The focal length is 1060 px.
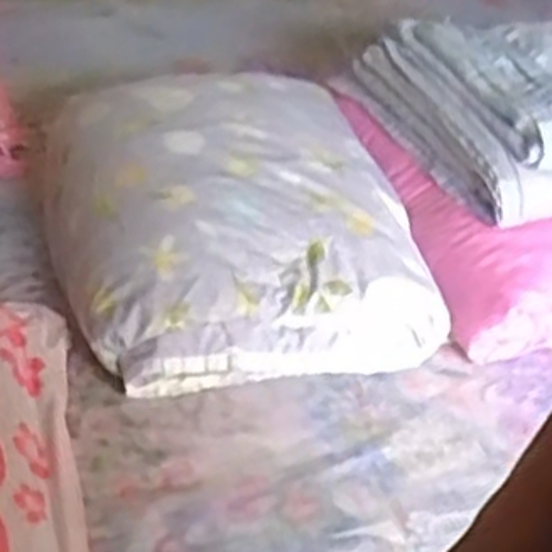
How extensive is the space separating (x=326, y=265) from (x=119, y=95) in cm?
55.7

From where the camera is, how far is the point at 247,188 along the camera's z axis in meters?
1.66

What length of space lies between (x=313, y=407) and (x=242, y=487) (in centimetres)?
19.5

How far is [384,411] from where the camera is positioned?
5.169 feet

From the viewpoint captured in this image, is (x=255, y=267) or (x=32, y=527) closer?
(x=32, y=527)

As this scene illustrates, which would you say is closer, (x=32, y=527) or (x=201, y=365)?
(x=32, y=527)

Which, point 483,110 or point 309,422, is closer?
point 309,422

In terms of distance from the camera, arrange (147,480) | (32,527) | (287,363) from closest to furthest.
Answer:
(32,527) → (147,480) → (287,363)

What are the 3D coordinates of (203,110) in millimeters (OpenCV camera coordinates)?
(-126, -287, 1832)

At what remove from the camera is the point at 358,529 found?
4.656ft

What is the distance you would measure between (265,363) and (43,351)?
0.33m

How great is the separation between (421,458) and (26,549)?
59.2 centimetres

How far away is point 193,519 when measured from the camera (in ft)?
4.51

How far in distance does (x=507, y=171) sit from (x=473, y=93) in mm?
186

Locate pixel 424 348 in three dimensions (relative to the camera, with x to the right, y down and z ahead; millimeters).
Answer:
(227, 111, 1644)

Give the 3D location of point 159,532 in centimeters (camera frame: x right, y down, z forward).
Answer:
(-14.8, 32.6, 135.8)

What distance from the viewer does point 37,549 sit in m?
1.24

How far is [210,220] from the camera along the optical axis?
158.6 centimetres

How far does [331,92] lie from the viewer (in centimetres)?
201.2

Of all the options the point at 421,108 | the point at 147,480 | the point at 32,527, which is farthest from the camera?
the point at 421,108

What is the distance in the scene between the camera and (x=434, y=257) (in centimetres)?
171.1

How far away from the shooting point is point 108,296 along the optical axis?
1.51m

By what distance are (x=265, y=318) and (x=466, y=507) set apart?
1.256 ft
